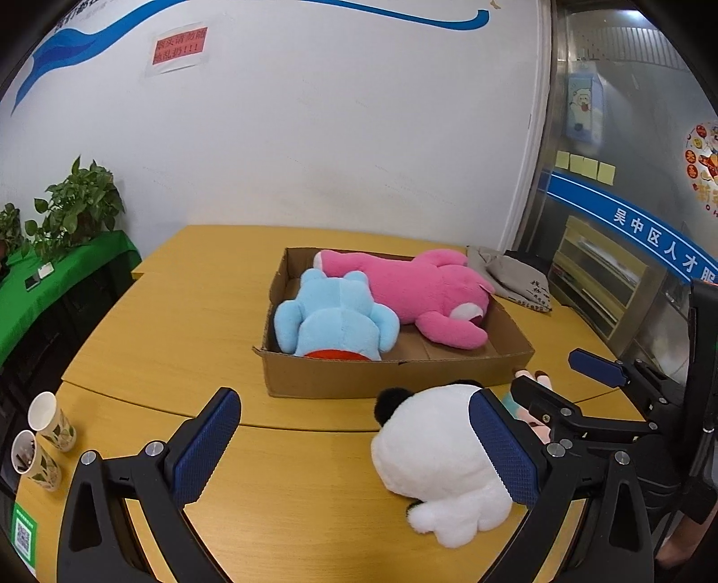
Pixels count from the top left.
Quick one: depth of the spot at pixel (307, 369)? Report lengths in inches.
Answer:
13.2 inches
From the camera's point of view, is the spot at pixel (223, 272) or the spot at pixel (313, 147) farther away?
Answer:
The spot at pixel (313, 147)
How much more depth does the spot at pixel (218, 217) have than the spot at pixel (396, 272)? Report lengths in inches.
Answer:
15.1 inches
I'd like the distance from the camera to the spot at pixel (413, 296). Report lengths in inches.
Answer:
19.9 inches
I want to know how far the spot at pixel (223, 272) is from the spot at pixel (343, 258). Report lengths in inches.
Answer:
12.8 inches
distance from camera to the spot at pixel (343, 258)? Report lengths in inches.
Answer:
21.5 inches
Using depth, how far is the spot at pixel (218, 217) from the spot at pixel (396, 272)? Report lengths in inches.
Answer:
29.7 inches
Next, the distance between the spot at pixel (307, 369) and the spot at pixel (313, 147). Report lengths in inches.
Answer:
30.8 inches
